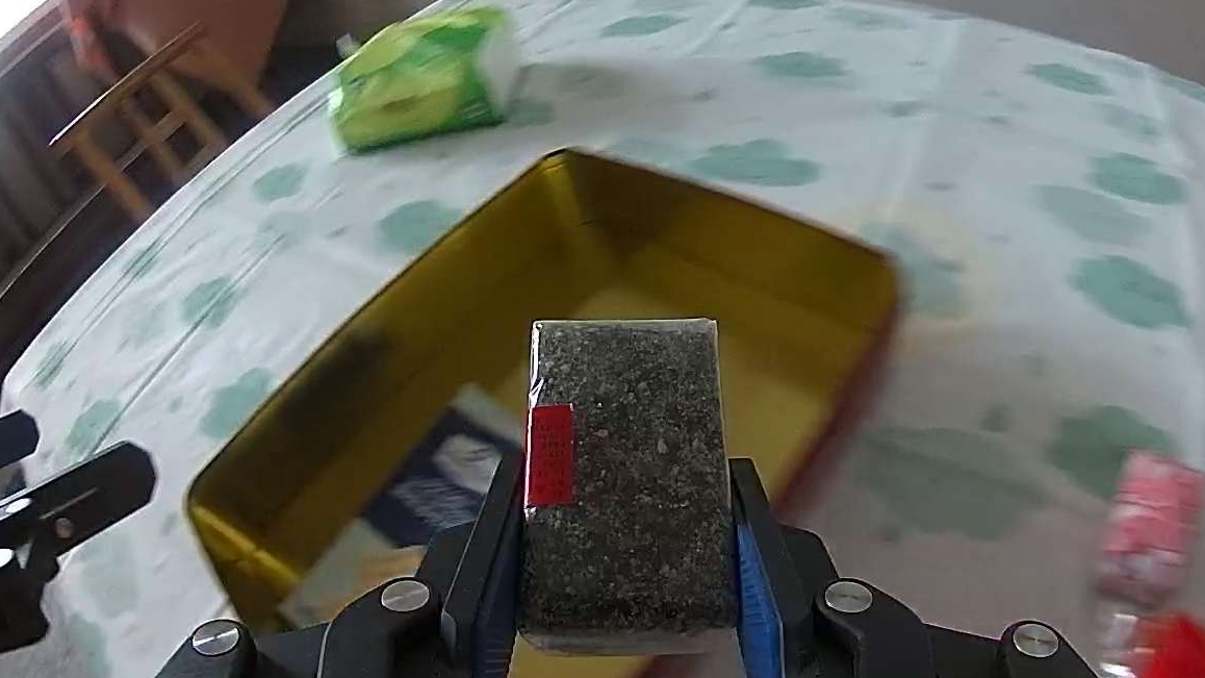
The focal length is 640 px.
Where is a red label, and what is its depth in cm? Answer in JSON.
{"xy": [547, 422], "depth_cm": 11.2}
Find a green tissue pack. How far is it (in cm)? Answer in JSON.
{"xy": [432, 74], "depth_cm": 41.3}
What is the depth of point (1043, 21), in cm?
86.5
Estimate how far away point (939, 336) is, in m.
0.247
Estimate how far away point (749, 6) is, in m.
0.501
